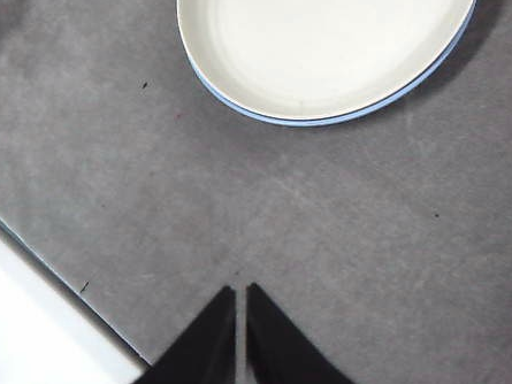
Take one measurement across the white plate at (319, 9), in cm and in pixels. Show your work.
Actual span: about 19.6 cm
Edge pixels: (178, 14), (470, 14)
Span in pixels = 470 - 178 = 292 px
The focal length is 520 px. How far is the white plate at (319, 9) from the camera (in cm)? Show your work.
Distance from the camera = focal length * actual span / span in pixels = 520 * 19.6 / 292 = 34.9 cm
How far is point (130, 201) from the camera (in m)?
0.38
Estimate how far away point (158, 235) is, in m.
0.36
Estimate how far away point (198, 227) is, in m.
0.35
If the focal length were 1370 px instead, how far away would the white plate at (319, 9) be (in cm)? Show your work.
Distance from the camera = focal length * actual span / span in pixels = 1370 * 19.6 / 292 = 92.0 cm
